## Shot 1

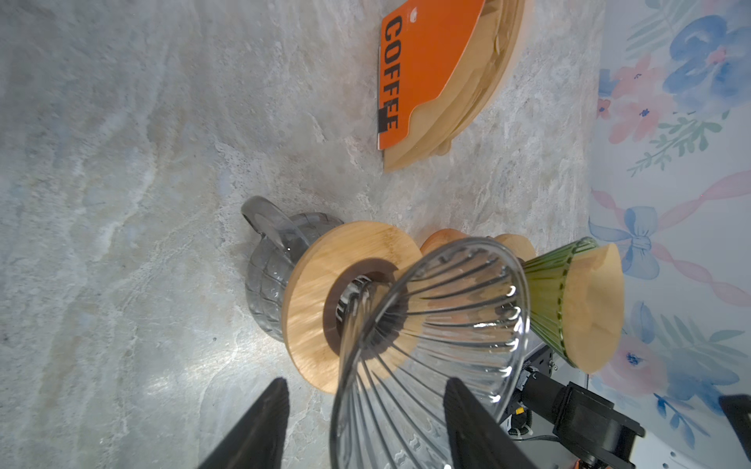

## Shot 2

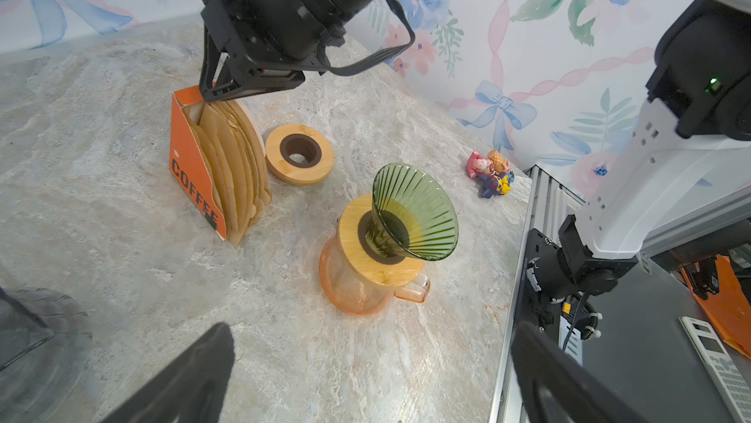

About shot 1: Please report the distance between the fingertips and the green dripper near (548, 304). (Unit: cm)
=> 16.1
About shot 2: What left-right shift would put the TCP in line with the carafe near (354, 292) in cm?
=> left 2.4
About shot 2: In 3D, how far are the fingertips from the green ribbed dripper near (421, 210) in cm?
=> 21.8
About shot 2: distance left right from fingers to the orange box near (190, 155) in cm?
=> left 19.0
